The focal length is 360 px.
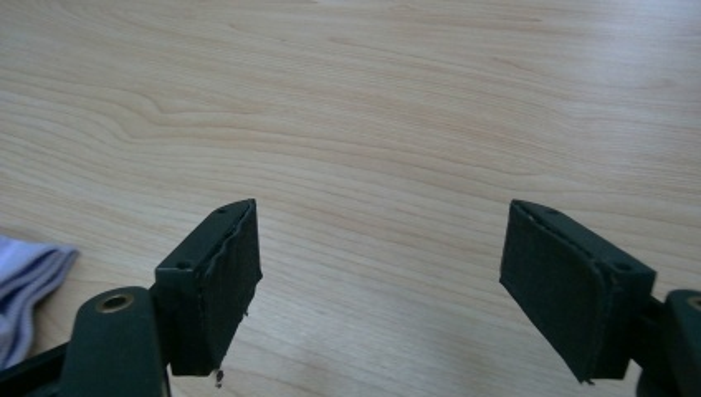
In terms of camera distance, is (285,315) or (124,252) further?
(124,252)

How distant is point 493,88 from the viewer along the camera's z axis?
211mm

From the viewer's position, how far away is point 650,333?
63mm

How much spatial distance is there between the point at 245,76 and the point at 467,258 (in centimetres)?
18.5

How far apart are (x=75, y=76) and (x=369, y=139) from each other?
0.232m

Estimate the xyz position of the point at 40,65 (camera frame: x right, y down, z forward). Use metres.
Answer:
(-0.241, -0.103, 0.278)

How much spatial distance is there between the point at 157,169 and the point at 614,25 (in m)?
0.304

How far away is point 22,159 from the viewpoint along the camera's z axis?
0.210 m

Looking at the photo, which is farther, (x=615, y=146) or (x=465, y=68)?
(x=465, y=68)

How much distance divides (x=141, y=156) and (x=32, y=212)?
2.29 inches

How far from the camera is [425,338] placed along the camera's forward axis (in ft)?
0.422

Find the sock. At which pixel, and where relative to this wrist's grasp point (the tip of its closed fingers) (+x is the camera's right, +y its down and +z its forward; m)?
[28,280], offset (-0.146, 0.029, 0.040)

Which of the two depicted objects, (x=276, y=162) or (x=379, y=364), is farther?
(x=276, y=162)

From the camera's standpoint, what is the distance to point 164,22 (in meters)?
0.304

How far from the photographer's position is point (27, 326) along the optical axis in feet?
0.461

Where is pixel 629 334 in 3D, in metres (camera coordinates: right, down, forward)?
(0.052, 0.025, 0.066)

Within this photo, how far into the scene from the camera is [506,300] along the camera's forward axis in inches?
5.28

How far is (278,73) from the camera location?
24.1 cm
